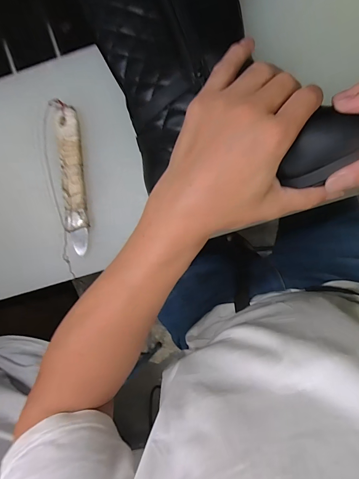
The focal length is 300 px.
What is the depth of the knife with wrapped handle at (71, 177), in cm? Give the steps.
Opposite edges: (61, 100), (81, 256)
True size ≈ 17.8 cm
Size in the image = √((81 - 61)² + (256 - 100)²) = 157 px
Distance from the camera = focal length × true size / size in the image = 300 × 17.8 / 157 = 34.0 cm
